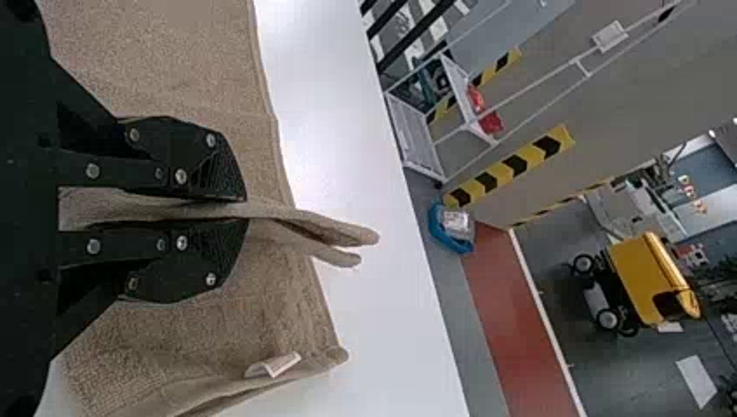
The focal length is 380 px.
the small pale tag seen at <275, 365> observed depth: 0.239 metres
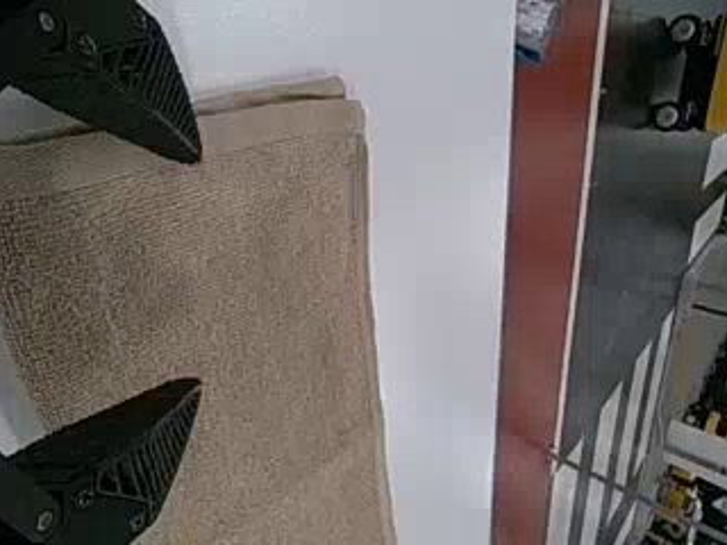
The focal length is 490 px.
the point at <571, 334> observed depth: 3.059 metres
